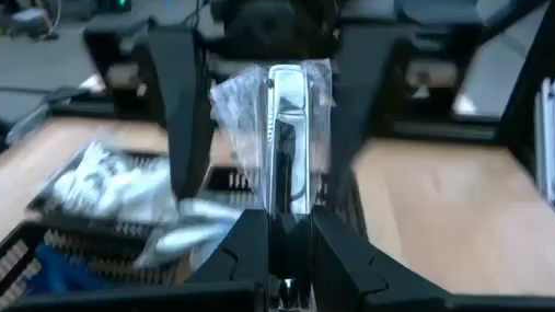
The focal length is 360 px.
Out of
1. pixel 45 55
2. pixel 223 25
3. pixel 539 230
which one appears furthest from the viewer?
pixel 45 55

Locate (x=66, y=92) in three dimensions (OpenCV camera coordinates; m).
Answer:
(-0.370, -0.111, 0.595)

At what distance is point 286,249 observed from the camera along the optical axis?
0.310 feet

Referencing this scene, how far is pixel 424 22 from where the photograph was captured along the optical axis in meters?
0.151

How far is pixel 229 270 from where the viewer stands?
0.066 meters

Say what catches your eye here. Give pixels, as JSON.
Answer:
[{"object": "crinkly clear wrapper", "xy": [276, 136]}]

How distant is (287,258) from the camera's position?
0.310ft

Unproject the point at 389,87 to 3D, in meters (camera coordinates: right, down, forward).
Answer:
(0.047, -0.029, 0.153)

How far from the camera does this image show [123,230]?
298 mm

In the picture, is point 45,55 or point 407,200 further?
point 45,55

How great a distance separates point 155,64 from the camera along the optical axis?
150mm

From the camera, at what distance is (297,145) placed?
0.330 feet

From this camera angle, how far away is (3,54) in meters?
3.239

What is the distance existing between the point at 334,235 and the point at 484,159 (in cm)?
49.8

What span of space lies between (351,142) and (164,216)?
0.223 m

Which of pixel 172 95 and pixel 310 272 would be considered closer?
pixel 310 272

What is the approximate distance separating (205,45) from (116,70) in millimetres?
50

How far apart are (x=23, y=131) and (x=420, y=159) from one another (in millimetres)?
577
